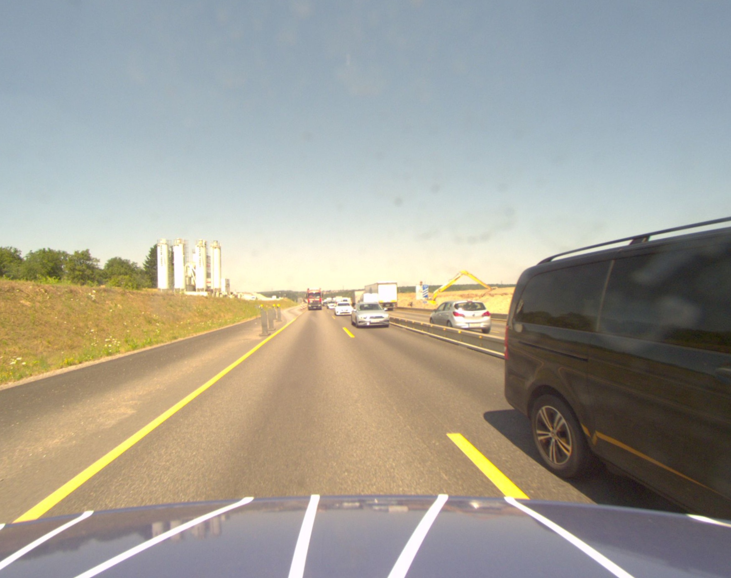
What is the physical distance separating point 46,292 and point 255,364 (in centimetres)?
1458

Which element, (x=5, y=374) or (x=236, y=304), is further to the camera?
(x=236, y=304)

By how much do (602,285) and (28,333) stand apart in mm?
17715

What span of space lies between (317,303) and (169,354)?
54.3m

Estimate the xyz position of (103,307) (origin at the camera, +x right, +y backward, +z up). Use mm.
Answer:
(-15432, -20081, -1033)

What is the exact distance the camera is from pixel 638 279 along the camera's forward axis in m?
2.77

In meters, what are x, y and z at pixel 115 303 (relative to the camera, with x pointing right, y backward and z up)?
(-15.94, -21.85, -0.92)

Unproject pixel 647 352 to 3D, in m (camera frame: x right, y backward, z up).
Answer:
(2.04, -3.11, -0.48)

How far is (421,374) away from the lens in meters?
8.36

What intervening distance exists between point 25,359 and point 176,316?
17491mm

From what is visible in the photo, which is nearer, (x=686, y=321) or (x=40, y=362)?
(x=686, y=321)

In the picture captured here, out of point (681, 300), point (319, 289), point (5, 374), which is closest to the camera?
point (681, 300)

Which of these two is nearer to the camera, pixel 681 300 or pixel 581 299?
pixel 681 300

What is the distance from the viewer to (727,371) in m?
2.17

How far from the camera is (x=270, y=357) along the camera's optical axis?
1145cm

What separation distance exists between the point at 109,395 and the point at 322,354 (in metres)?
6.05

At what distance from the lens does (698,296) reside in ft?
7.91

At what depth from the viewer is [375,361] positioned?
33.7 ft

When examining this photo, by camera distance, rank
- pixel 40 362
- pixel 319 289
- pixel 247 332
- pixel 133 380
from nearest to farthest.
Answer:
pixel 133 380, pixel 40 362, pixel 247 332, pixel 319 289

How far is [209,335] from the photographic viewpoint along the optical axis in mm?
19663

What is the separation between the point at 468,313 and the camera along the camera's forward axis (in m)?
15.2

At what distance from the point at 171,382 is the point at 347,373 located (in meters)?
3.96

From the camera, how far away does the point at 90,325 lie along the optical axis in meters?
16.9
